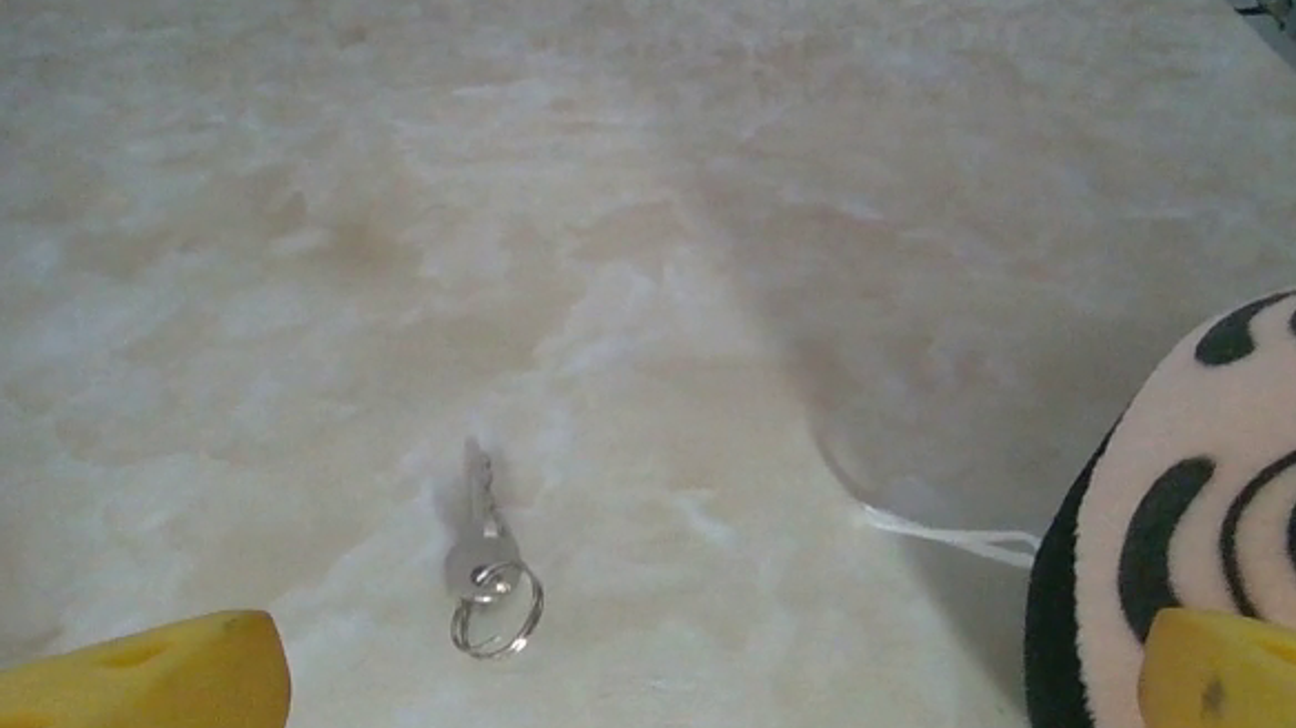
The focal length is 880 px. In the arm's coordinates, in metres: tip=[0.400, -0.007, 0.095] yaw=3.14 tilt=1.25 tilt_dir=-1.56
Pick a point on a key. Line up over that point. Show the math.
Key: pixel (478, 558)
Going straight down, the gripper lands: below the picture
Error right in the picture ≈ -0.055 m
Error up in the picture ≈ 0.062 m
Picture right, in the arm's axes = (cos(yaw), sin(yaw)) = (cos(3.14), sin(3.14)) = (-1.000, 0.002)
Picture up, in the arm's axes = (-sin(yaw), cos(yaw)) = (-0.002, -1.000)
Move = error right · picture right + error up · picture up = -0.055 · (-1.000, 0.002) + 0.062 · (-0.002, -1.000) = (0.055, -0.062) m
Target = tip + move = (0.400, -0.007) + (0.055, -0.062) = (0.455, -0.069) m
Length of the move = √(0.055² + (-0.062)²) = 0.083 m
Lined up already (within 0.02 m)? 0.083 ≥ 0.02, so no
